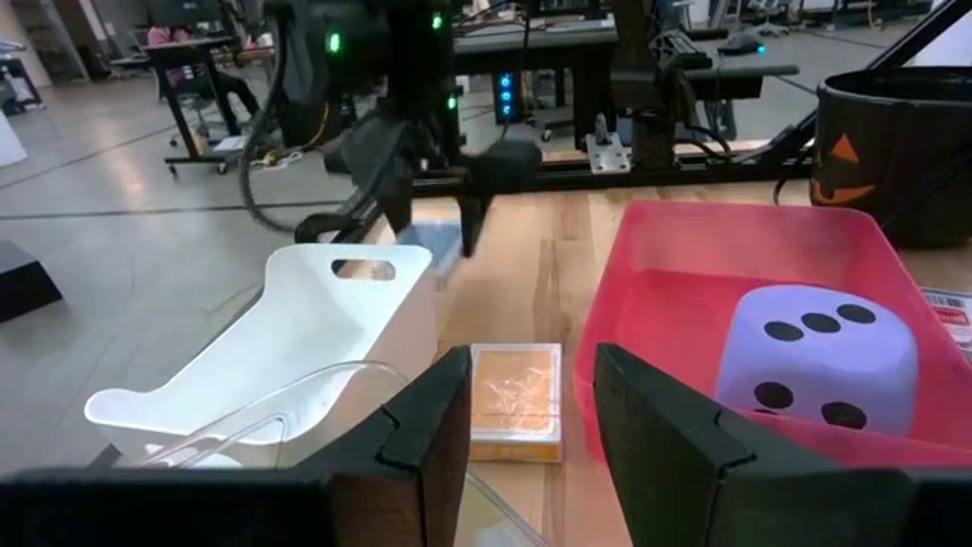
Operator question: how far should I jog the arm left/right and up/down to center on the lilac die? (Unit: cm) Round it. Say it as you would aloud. right fourteen centimetres and down six centimetres
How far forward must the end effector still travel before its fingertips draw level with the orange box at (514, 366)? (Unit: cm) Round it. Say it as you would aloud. twenty centimetres
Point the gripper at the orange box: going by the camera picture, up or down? down
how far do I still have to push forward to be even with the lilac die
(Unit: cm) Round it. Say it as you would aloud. ten centimetres
